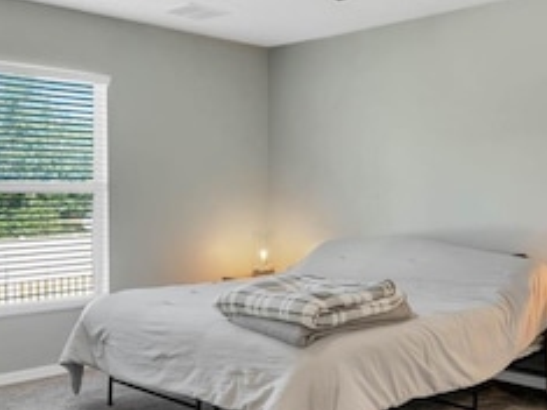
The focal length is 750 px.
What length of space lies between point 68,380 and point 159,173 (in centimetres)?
155

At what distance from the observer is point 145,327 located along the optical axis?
368 cm

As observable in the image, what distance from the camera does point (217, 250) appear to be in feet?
19.3

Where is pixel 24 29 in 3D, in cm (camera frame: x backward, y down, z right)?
(-489, -111, -154)

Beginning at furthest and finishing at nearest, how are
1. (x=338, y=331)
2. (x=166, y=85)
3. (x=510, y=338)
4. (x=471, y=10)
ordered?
(x=166, y=85) → (x=471, y=10) → (x=510, y=338) → (x=338, y=331)

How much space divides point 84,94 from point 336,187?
192cm

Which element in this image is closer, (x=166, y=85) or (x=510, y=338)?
(x=510, y=338)

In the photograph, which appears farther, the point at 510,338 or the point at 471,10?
the point at 471,10

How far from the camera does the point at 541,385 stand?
4287 mm

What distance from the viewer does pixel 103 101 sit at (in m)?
5.28

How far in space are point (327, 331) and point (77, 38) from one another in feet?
9.94

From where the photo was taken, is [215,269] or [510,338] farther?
[215,269]

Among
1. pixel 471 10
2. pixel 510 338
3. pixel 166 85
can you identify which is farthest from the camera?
pixel 166 85

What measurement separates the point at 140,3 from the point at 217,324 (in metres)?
2.39

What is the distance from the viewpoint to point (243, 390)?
3.05m

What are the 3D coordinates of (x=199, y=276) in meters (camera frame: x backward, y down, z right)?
(-5.75, 0.54, -0.54)

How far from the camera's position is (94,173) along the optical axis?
207 inches

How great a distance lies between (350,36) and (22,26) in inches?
88.5

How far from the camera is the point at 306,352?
2.94 m

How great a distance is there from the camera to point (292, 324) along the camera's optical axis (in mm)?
3053

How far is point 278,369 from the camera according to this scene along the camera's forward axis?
294 centimetres

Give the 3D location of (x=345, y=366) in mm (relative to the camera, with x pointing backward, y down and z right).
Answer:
(-2926, 637, 293)

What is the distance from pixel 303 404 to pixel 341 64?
335 centimetres
